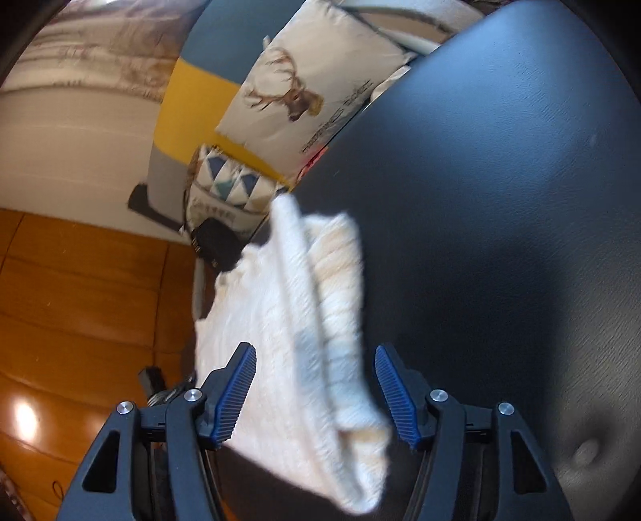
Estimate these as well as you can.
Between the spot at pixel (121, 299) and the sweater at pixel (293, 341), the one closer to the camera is the sweater at pixel (293, 341).
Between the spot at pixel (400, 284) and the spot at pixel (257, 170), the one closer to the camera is the spot at pixel (400, 284).
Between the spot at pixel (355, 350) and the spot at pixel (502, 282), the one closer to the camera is the spot at pixel (502, 282).
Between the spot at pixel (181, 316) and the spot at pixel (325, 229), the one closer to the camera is the spot at pixel (325, 229).
